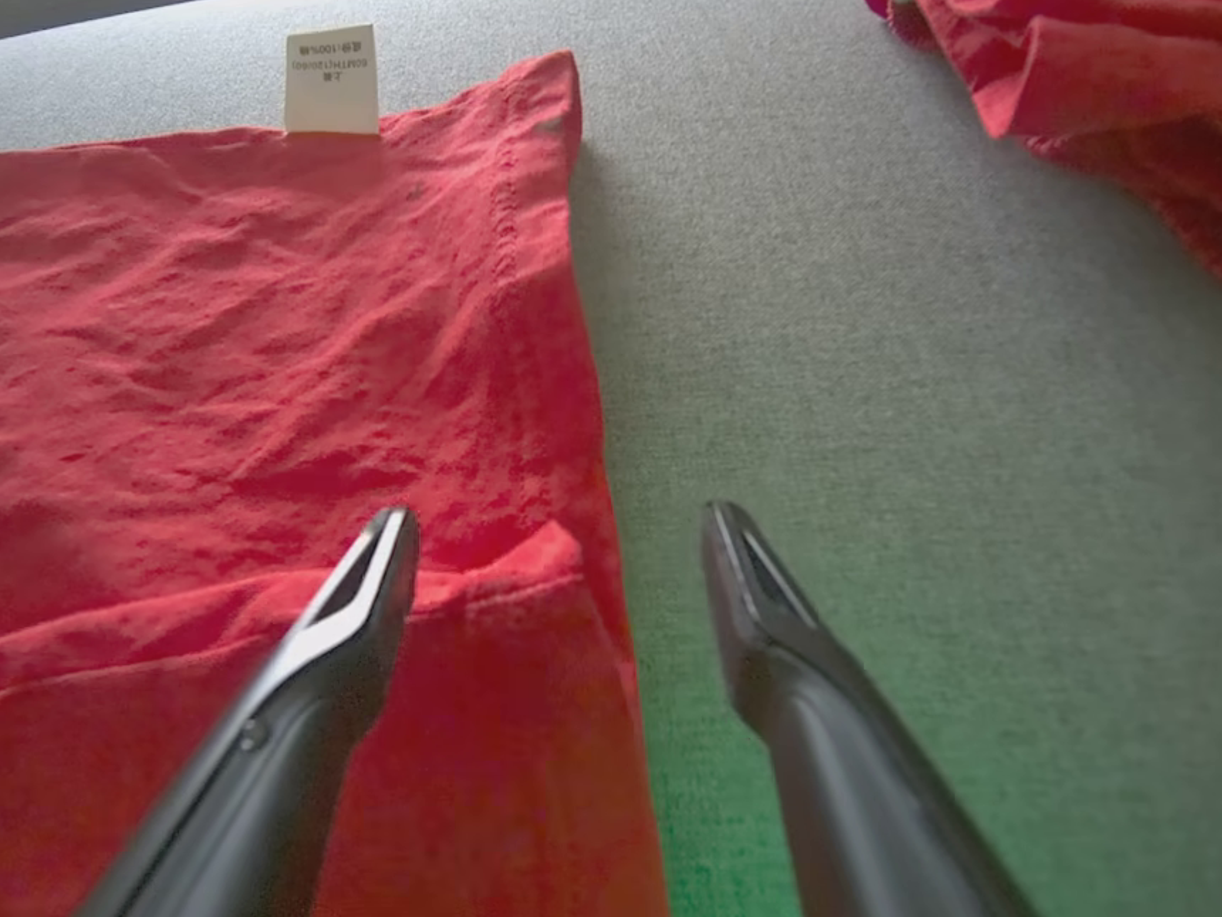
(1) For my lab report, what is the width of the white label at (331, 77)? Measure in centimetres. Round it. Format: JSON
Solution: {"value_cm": 3}
